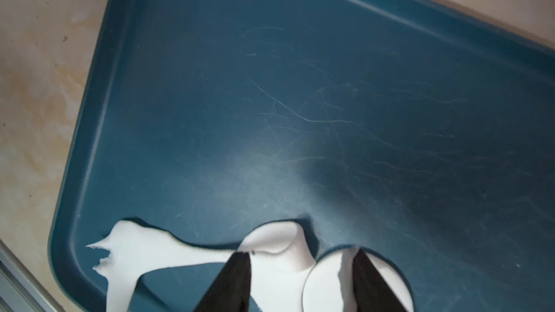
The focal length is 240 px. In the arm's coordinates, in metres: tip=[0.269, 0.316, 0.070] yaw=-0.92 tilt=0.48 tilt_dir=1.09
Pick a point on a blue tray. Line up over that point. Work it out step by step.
Blue tray: pixel (291, 92)
Where the gripper would land: (314, 219)
Error right in the picture ≈ -0.014 m
Error up in the picture ≈ 0.070 m
Picture right, in the arm's axes = (cos(yaw), sin(yaw)) = (cos(-0.92), sin(-0.92)) = (0.606, -0.796)
Picture up, in the arm's axes = (-sin(yaw), cos(yaw)) = (0.796, 0.606)
Move = error right · picture right + error up · picture up = -0.014 · (0.606, -0.796) + 0.070 · (0.796, 0.606) = (0.047, 0.054) m
New position = tip + move = (0.269, 0.316) + (0.047, 0.054) = (0.316, 0.370) m
Distance to move = √(0.047² + 0.054²) = 0.072 m
Lined up before moving (within 0.02 m)? 0.072 ≥ 0.02, so no
